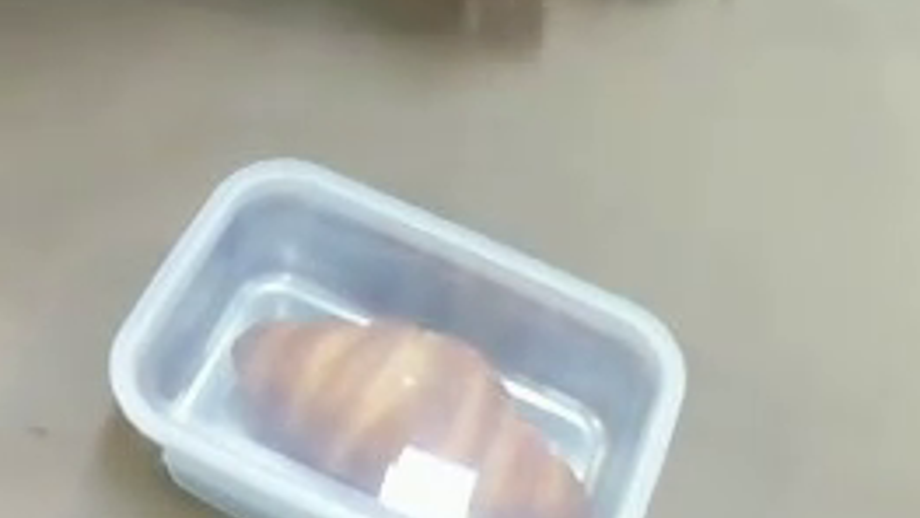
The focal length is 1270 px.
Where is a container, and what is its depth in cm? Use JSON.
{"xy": [480, 348], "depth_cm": 51.0}
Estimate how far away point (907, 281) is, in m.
0.584
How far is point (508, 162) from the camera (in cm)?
58.5
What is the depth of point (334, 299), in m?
0.519
